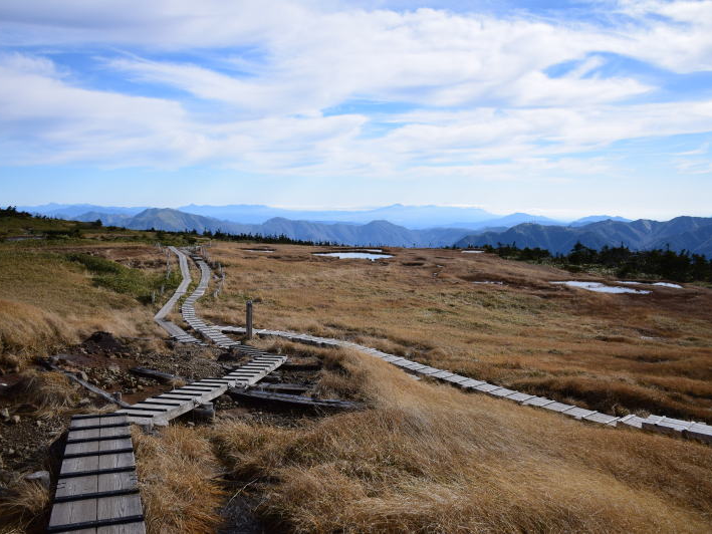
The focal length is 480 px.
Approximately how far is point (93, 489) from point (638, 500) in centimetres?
699

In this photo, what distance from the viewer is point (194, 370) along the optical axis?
14.3 metres

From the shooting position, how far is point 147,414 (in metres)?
9.41

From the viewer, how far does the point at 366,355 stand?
15679mm

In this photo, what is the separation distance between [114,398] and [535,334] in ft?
88.6

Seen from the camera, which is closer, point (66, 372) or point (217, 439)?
point (217, 439)

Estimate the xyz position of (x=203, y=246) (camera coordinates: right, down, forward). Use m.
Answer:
(-20.48, -2.74, 64.17)

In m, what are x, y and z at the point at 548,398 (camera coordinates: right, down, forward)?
(6.17, 4.23, 15.33)

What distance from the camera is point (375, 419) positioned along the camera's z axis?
27.5ft

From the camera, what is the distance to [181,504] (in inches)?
231

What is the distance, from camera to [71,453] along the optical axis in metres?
6.19

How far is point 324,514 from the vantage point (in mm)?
5581

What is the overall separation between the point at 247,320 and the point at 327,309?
1384cm

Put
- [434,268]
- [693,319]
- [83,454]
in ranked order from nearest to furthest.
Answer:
1. [83,454]
2. [693,319]
3. [434,268]

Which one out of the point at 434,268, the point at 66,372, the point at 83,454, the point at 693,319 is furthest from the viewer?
the point at 434,268

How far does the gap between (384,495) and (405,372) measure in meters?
10.5

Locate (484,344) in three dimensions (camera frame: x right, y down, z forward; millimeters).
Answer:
(6772, 4110, 25225)

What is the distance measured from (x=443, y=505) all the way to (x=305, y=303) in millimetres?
28820

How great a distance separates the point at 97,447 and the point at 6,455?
3.51 meters

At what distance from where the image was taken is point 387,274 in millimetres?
58004

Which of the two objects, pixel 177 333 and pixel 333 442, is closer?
pixel 333 442

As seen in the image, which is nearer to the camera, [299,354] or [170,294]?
[299,354]

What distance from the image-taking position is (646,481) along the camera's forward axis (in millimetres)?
7864
